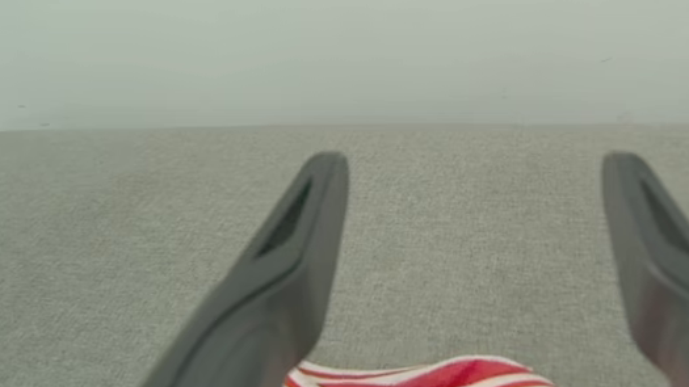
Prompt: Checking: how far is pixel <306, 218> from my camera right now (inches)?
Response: 3.7

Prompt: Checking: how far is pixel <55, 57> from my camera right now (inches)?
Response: 32.9

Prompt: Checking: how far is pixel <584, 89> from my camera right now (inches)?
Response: 24.5

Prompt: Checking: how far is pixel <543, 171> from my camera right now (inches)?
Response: 16.5

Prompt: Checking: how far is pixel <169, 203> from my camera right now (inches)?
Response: 18.8

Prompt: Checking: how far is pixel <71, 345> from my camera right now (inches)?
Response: 14.8

